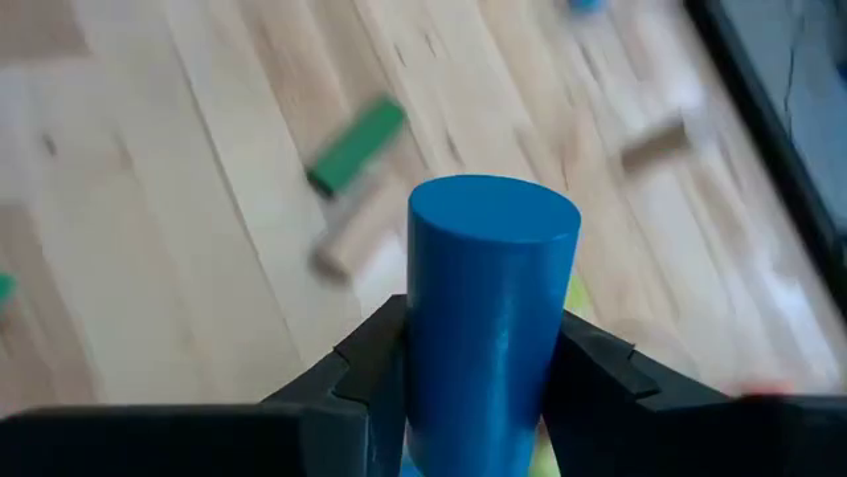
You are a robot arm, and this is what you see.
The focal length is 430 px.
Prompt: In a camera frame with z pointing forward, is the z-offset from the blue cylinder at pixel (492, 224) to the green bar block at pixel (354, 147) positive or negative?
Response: Positive

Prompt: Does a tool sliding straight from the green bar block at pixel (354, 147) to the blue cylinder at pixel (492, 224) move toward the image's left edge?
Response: No

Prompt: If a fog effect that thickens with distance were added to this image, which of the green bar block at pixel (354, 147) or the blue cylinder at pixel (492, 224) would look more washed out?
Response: The green bar block

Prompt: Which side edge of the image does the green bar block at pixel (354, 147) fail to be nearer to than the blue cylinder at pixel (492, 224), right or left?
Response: Right

